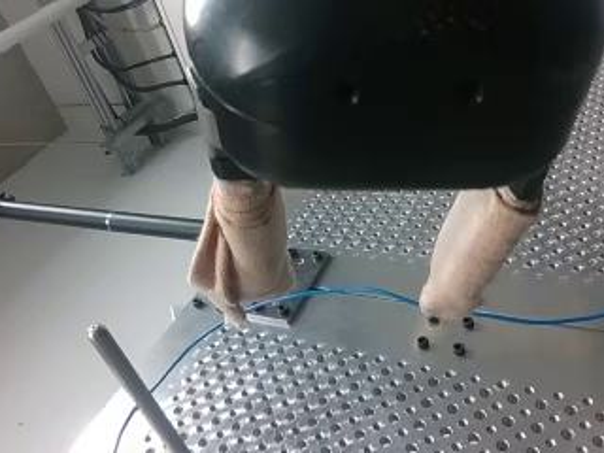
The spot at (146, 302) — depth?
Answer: approximately 180.4 cm
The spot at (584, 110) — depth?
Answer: approximately 70.4 cm
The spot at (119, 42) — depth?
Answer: approximately 240.2 cm
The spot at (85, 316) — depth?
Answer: approximately 183.0 cm
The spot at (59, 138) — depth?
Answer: approximately 284.8 cm
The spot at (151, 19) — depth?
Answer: approximately 228.8 cm
